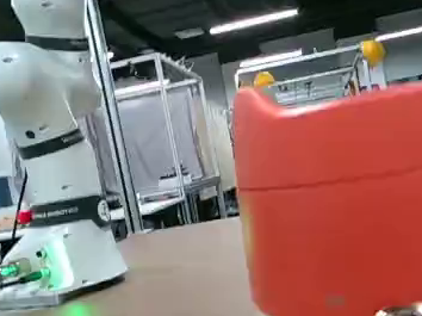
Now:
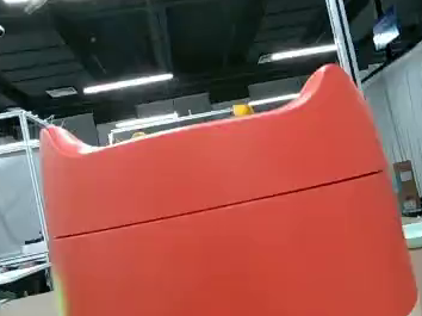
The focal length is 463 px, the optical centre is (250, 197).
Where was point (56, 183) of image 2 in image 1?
[253, 140]
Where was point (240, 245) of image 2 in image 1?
out of view
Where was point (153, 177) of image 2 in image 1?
[352, 139]
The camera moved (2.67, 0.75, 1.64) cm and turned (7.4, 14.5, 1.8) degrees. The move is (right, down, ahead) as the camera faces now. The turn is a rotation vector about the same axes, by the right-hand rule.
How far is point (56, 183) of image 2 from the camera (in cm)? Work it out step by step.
Match in image 1: (253, 140)
Lens distortion: small
Without the rotation = (253, 140) rotated by (-7.4, -14.5, -1.8) degrees = (133, 201)
Parallax in x = 133 − 56 = 77 px
Pixels from centre = 133 − 250 = -117 px
Depth = (focal length × move right − pixels from centre × move ahead) ÷ parallax = (463 × 2.67 − (-117) × 1.64) ÷ 77 = (1236.21 − (-191.88)) ÷ 77 = 1428.09 ÷ 77 = 18.5 cm
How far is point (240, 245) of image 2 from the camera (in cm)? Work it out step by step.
Match in image 1: out of view, so can't triangulate
Depth by eye ≈ 15.8 cm
